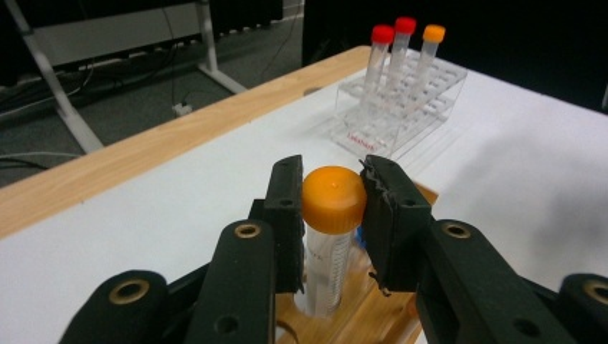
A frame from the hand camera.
Between pixel column 177, row 129 and the orange-capped tube at column 331, row 237, the one closer to the camera is the orange-capped tube at column 331, row 237.
From where the picture was taken, pixel column 36, row 277 is about twenty-three centimetres away.
The actual distance between pixel column 352, row 37 and the orange-capped tube at column 331, row 237 is close to one hundred forty-seven centimetres.
The camera sees pixel column 221, row 116 at a depth of forty-four centimetres.
The range from the camera to pixel column 119, row 112 is one hundred forty-nine centimetres.
Of the pair pixel column 409, row 267 and pixel column 22, row 60, the one farther out is pixel column 22, row 60.
